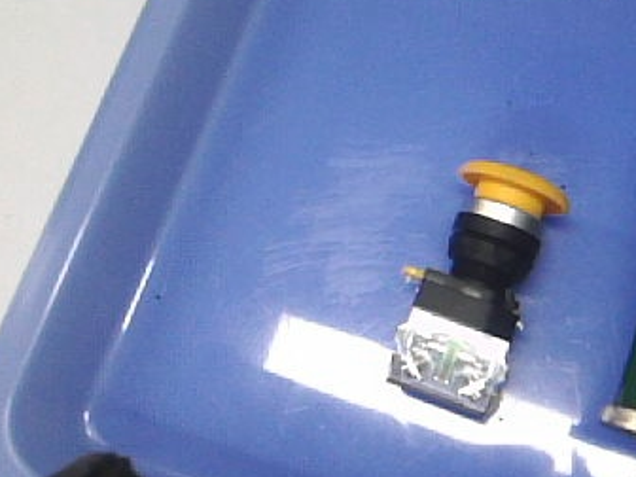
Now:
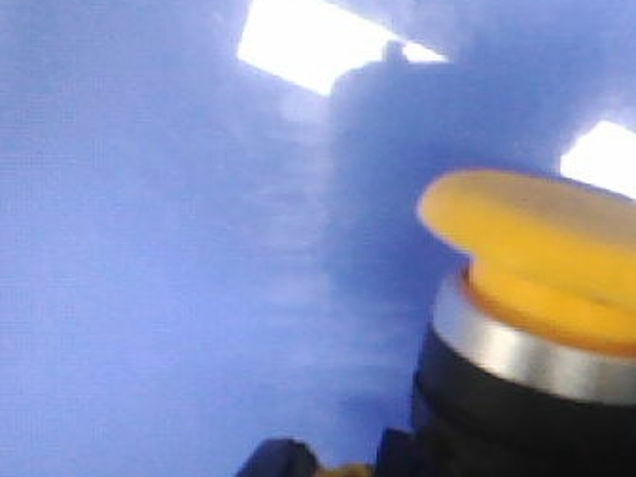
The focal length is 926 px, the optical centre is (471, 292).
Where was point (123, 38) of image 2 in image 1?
[264, 135]
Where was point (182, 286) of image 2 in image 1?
[283, 235]
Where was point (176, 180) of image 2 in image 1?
[283, 190]
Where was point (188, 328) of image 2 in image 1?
[285, 253]
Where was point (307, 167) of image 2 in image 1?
[338, 181]
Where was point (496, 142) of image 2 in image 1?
[417, 165]
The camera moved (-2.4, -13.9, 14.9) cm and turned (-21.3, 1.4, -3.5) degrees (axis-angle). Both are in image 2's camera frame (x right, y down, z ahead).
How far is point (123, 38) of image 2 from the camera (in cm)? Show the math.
Match in image 1: (264, 135)
Lens distortion: small
Without the rotation = (264, 135) rotated by (21.3, -1.4, 3.5) degrees = (230, -281)
Parallax in y = -281 - 38 = -319 px
Pixels from centre = -281 - 292 = -573 px
Depth = (focal length * move down - pixels from centre * move ahead) / parallax = (926 * (-13.9) - (-573) * 14.9) / (-319) = (-12871.4 - (-8537.7)) / (-319) = -4333.7 / (-319) = 13.6 cm
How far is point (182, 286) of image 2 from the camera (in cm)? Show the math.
Match in image 1: (283, 235)
Lens distortion: small
Without the rotation = (283, 235) rotated by (21.3, -1.4, 3.5) degrees = (254, -152)
Parallax in y = -152 - 286 = -438 px
Pixels from centre = -152 - 292 = -444 px
Depth = (focal length * move down - pixels from centre * move ahead) / parallax = (926 * (-13.9) - (-444) * 14.9) / (-438) = (-12871.4 - (-6615.6)) / (-438) = -6255.8 / (-438) = 14.3 cm
